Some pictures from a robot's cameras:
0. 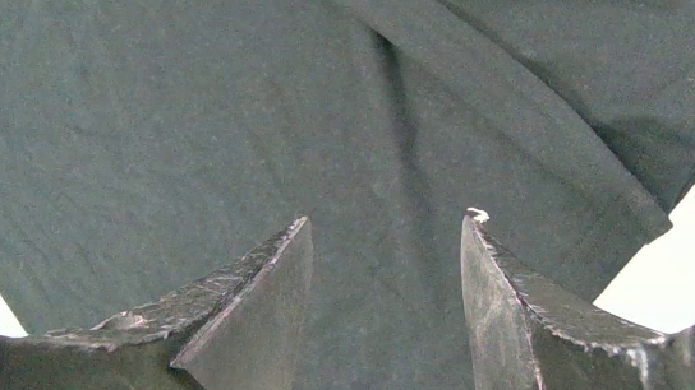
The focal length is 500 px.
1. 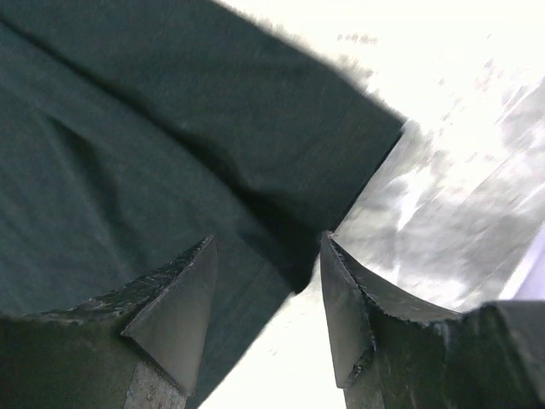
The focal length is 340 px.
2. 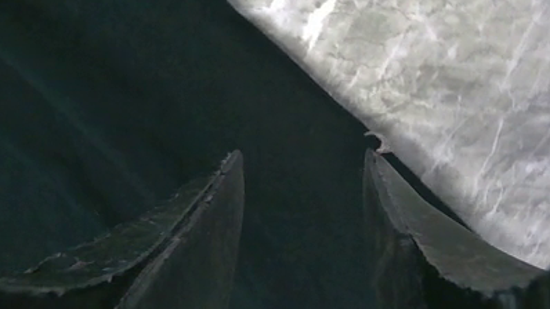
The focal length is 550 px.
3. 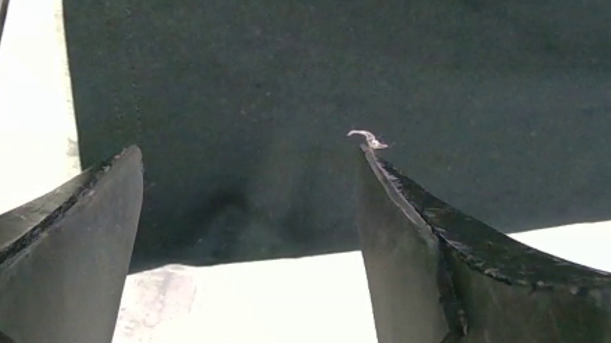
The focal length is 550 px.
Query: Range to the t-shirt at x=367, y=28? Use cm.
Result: 19.9
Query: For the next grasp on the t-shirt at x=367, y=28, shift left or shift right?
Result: right
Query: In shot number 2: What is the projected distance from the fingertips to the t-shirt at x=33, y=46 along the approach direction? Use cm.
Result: 7.7
